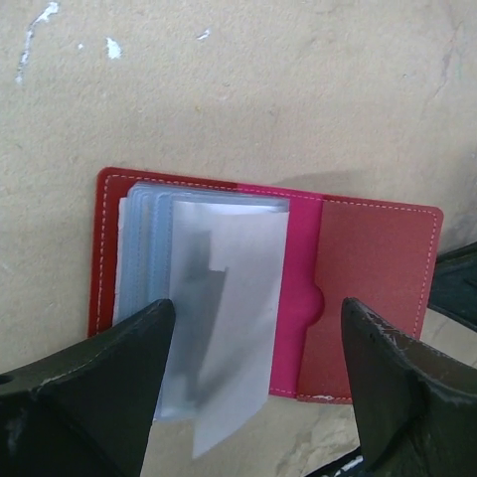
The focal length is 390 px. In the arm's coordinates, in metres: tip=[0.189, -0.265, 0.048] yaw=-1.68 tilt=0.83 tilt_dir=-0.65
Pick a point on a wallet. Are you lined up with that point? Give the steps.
Wallet: pixel (368, 250)
Going straight down, the gripper lands at: (239, 297)
Gap right in the image ≈ 0.062 m
Gap up in the image ≈ 0.016 m
Image right, in the arm's axes = (cos(yaw), sin(yaw)) = (cos(-1.68), sin(-1.68)) = (-0.109, -0.994)
Image up, in the arm's axes = (-sin(yaw), cos(yaw)) = (0.994, -0.109)
Move = gap right × image right + gap up × image up = 0.062 × (-0.109, -0.994) + 0.016 × (0.994, -0.109) = (0.009, -0.063) m
Target = tip + move = (0.189, -0.265) + (0.009, -0.063) = (0.198, -0.328) m
Distance to move = √(0.009² + (-0.063)²) = 0.064 m
Lined up (within 0.02 m)? 0.064 ≥ 0.02, so no
